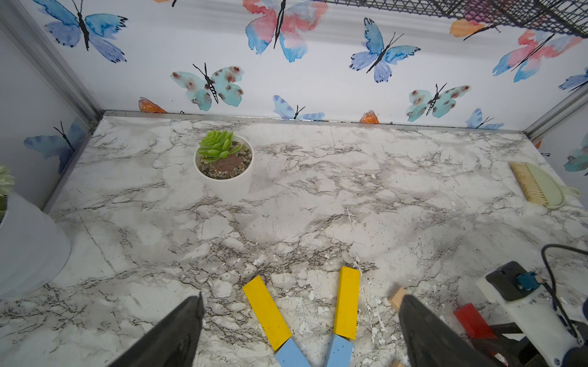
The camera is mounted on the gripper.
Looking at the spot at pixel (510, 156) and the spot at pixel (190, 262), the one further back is the spot at pixel (510, 156).
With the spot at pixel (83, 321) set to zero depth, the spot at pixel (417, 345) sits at -8 inches.
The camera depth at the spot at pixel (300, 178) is 17 inches.
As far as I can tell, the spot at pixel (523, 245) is 16 inches from the camera.
